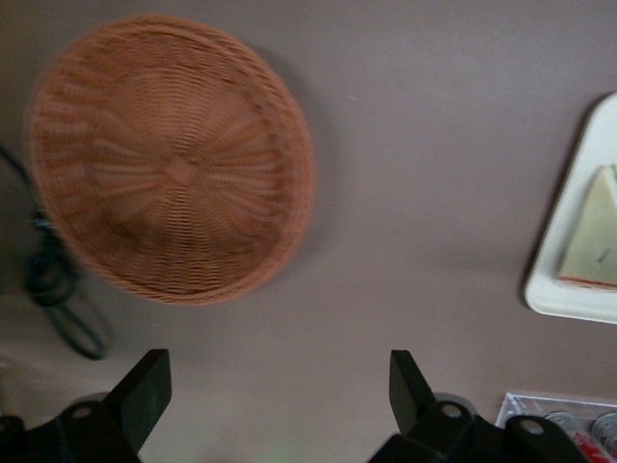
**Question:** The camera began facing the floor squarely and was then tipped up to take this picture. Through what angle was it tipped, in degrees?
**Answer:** Approx. 19°

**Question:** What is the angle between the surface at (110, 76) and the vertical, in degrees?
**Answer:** Approx. 34°

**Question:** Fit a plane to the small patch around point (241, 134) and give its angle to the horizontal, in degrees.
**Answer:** Approx. 1°

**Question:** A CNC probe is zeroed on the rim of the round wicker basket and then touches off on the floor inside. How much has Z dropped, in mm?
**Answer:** Approx. 44 mm

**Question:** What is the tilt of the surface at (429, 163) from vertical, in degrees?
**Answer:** Approx. 90°

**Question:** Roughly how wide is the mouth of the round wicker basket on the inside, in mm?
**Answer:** Approx. 274 mm

